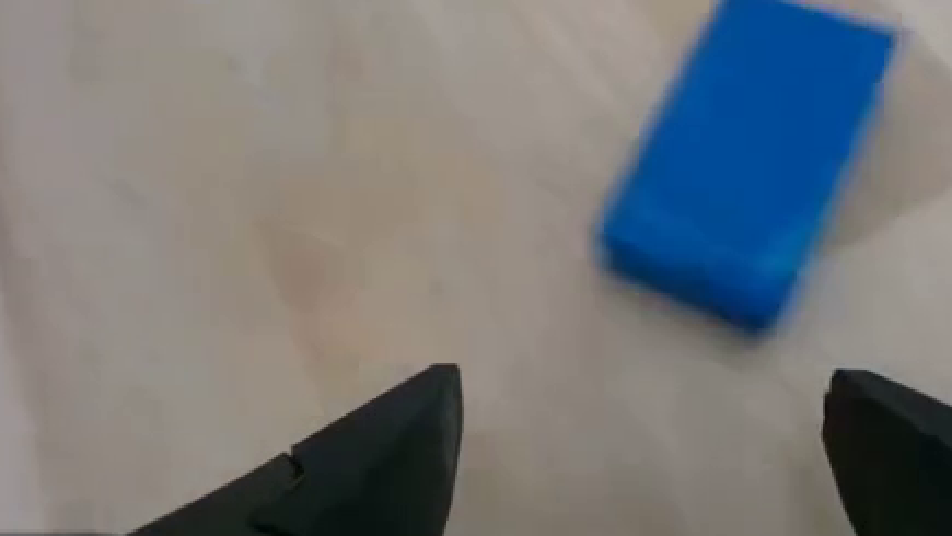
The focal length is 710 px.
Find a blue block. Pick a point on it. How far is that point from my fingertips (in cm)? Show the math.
Where the fingertips would meet: at (641, 390), depth ≈ 10.9 cm
Blue block: at (749, 152), depth ≈ 12.5 cm
Ahead = object depth - fingertip depth = 12.5 - 10.9 = 1.6 cm
Right of the fingertips ≈ 2.1 cm
Down from the fingertips ≈ -3.9 cm
Straight-line distance = √(ahead² + right² + down²) = √(1.6² + 2.1² + (-3.9)²) = 4.7 cm
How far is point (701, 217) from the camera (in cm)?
12.2
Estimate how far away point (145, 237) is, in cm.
14.5
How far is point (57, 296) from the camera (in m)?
0.14
